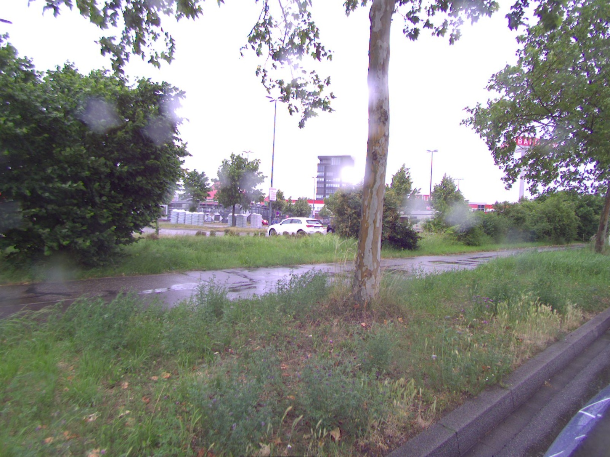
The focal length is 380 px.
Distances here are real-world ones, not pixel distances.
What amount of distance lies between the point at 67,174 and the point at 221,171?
29.5 meters

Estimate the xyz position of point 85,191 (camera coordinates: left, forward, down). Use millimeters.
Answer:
(5089, 8541, -829)

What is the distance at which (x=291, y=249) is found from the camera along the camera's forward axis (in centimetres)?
1470

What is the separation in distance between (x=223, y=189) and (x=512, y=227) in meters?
24.9

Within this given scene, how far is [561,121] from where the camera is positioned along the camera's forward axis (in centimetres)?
1452

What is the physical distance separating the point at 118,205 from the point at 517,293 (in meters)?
8.18

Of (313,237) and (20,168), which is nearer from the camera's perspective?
(20,168)

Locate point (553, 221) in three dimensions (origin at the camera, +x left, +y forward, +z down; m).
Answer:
(-20.46, 32.27, -0.57)

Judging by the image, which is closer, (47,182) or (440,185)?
(47,182)

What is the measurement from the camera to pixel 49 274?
7.87 meters

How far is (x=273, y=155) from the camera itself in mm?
36622

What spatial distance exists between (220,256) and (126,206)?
337 centimetres

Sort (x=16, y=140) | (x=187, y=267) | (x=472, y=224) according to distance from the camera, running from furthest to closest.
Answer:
(x=472, y=224) → (x=187, y=267) → (x=16, y=140)

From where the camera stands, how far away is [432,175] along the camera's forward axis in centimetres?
5881

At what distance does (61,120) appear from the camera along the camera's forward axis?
307 inches

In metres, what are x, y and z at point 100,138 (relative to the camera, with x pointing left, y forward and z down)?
(4.88, 8.79, -2.06)

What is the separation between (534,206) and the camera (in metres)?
33.8

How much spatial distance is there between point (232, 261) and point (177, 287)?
13.5 feet

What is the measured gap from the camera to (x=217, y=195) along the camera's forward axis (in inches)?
1399

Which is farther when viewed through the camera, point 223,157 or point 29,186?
point 223,157

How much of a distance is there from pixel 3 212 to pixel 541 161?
20.3 meters

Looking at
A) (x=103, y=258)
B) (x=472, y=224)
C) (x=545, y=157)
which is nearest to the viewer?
(x=103, y=258)

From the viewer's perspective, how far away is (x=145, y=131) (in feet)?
28.2
